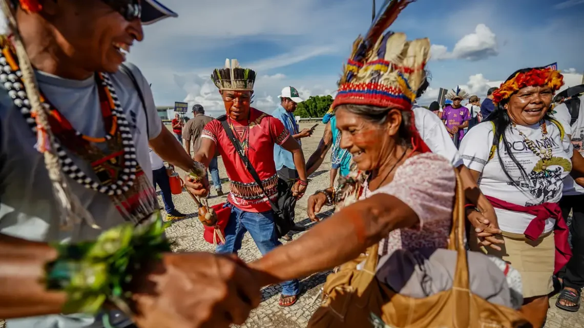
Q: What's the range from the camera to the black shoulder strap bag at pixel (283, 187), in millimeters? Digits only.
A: 2304
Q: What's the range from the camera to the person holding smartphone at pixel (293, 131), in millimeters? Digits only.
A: 3756
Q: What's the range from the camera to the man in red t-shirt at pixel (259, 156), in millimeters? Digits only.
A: 2172
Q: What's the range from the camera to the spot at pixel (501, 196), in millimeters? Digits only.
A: 1786
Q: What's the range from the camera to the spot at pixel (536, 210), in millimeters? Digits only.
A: 1706
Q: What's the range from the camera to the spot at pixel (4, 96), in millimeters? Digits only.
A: 870
